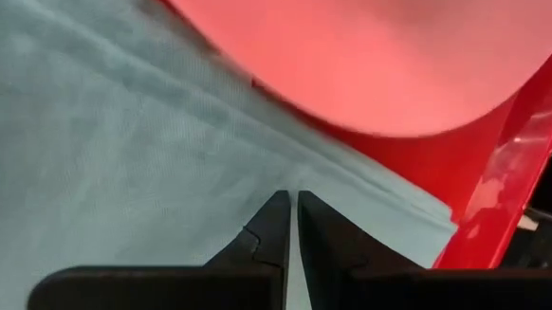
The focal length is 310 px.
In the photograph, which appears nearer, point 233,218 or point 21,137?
point 21,137

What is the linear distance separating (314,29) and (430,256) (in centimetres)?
13.1

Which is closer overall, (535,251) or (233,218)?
(233,218)

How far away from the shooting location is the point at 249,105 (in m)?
0.108

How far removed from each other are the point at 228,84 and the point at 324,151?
0.155 feet

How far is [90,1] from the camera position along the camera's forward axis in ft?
0.274

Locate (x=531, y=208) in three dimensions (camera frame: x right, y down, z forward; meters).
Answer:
(0.162, 0.034, 0.196)

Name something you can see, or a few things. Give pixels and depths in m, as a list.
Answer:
- napkin (105, 151): 0.097 m

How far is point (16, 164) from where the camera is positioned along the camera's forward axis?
3.50 inches

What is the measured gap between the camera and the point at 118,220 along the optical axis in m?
0.102

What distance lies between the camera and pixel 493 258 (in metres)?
0.176

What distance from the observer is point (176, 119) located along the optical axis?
0.331 feet

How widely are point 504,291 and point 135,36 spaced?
0.101 m

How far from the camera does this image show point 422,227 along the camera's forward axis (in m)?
0.155

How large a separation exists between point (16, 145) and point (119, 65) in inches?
1.50

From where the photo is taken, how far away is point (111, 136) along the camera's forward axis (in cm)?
9.6

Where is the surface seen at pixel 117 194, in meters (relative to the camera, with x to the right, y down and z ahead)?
(-0.053, 0.013, 0.101)

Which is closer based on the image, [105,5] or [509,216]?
[105,5]
